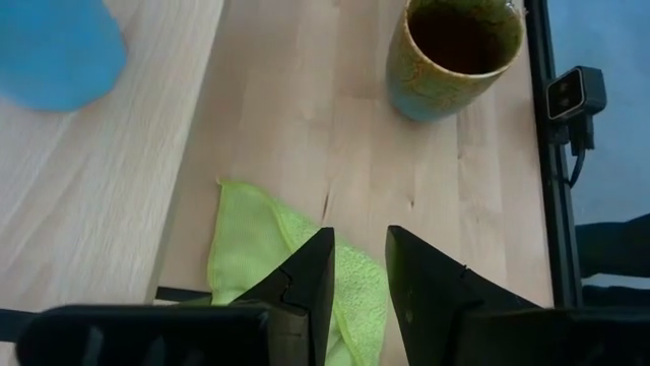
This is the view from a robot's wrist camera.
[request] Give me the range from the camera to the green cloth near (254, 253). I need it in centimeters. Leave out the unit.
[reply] 30.7
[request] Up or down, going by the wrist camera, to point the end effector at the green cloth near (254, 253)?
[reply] down
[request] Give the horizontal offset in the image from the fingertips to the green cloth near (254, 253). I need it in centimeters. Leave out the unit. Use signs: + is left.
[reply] 7.9
